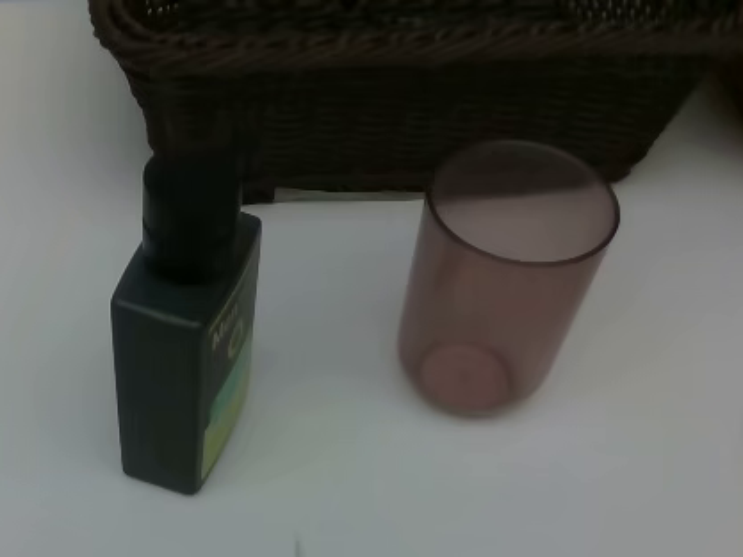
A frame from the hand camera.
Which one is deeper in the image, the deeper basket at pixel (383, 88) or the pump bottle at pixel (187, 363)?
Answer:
Between the pump bottle at pixel (187, 363) and the deeper basket at pixel (383, 88), the more distant from the lens is the deeper basket.
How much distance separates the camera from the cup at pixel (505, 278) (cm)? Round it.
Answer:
The cup at pixel (505, 278) appears at a camera distance of 38 cm.
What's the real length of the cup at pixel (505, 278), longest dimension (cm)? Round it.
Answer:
Along its longest axis, the cup at pixel (505, 278) measures 11 cm.
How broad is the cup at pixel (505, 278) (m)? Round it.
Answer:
The width of the cup at pixel (505, 278) is 0.06 m.
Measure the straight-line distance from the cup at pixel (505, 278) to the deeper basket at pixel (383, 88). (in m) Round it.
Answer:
As the crow flies, the cup at pixel (505, 278) to the deeper basket at pixel (383, 88) is 0.13 m.
